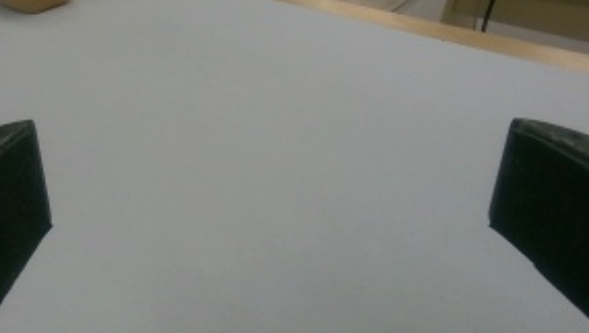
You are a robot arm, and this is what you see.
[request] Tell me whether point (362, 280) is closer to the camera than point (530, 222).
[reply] nope
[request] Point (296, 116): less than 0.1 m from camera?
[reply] nope
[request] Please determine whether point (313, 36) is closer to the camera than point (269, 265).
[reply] nope
